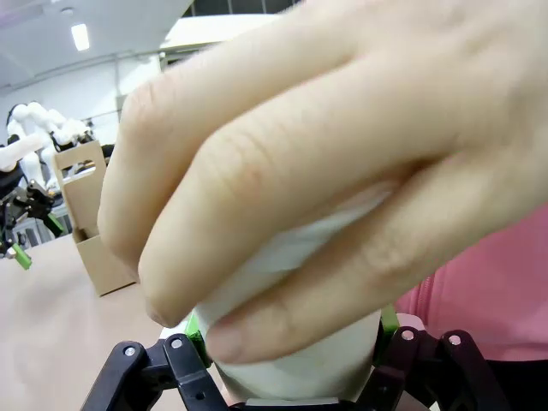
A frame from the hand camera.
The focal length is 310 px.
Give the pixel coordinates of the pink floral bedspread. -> No pink floral bedspread in view
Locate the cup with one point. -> x=295, y=365
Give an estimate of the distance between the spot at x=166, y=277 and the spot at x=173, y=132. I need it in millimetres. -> ~30 mm
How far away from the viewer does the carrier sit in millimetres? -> ~474 mm
